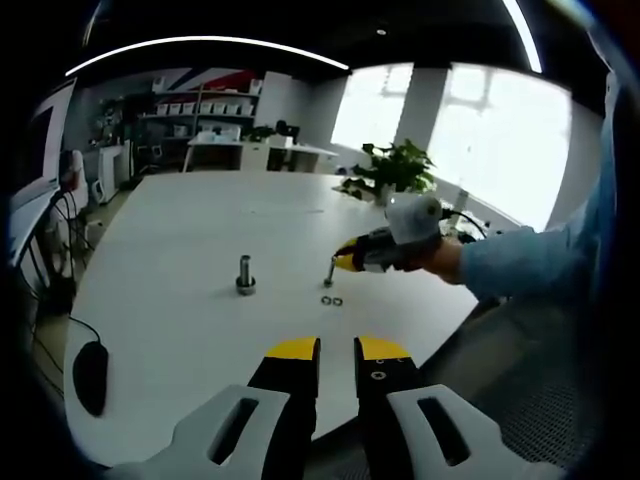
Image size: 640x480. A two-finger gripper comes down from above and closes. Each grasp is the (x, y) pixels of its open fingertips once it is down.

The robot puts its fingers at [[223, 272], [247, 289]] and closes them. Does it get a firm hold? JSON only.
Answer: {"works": false, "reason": "misses"}

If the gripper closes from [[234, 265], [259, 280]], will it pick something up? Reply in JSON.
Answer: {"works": true}

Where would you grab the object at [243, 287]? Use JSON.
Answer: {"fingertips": [[230, 272], [260, 273]]}

